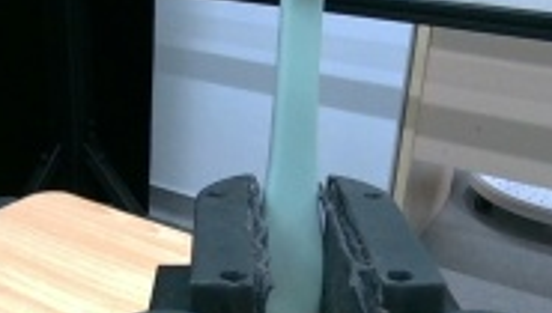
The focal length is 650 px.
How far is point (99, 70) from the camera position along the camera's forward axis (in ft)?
5.10

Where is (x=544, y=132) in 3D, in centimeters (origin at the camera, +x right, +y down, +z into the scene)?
(56.7, -4.9, 141.8)

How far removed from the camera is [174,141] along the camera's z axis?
1820mm

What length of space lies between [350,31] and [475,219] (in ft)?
2.88

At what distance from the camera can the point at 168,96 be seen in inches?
70.34

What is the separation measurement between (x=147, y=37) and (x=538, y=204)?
1.24 meters

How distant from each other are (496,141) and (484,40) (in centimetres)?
22.5

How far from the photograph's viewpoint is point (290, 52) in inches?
3.86

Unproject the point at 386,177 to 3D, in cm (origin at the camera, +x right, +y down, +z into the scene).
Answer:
(26.0, 5.2, 156.6)

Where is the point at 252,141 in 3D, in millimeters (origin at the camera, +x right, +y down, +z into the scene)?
(-65, -37, 1697)

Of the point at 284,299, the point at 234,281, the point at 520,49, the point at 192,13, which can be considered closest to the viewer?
the point at 234,281

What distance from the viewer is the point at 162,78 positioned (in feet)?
5.85

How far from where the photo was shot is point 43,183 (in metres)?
1.57

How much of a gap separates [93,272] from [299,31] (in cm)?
38.9

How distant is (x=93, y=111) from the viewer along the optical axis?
159.1 centimetres

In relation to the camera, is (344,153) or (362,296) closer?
(362,296)

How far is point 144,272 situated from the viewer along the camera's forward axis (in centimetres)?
45.5

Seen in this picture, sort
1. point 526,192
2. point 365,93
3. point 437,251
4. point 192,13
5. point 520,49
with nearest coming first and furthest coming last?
1. point 520,49
2. point 365,93
3. point 192,13
4. point 437,251
5. point 526,192

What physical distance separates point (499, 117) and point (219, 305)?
1460 mm

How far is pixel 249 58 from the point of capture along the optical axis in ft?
5.37

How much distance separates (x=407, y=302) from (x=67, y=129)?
60.23 inches

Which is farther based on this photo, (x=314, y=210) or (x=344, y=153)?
(x=344, y=153)

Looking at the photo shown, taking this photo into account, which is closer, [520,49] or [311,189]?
[311,189]
